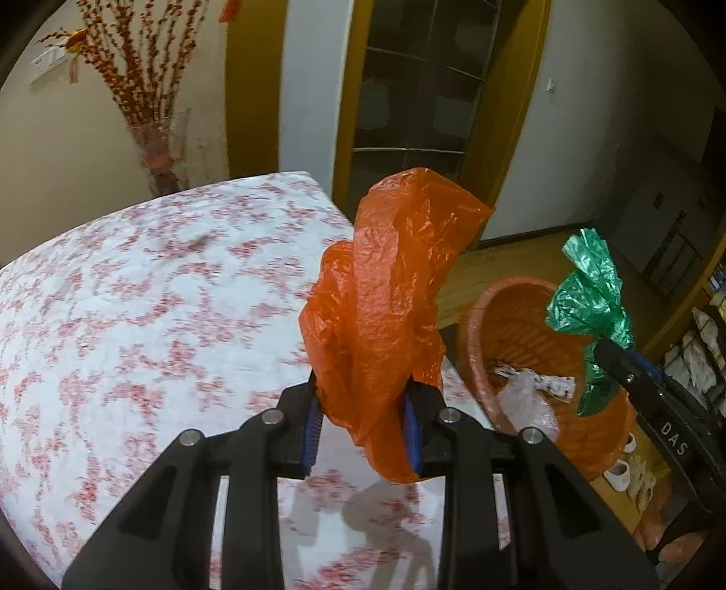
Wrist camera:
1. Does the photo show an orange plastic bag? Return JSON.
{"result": true}
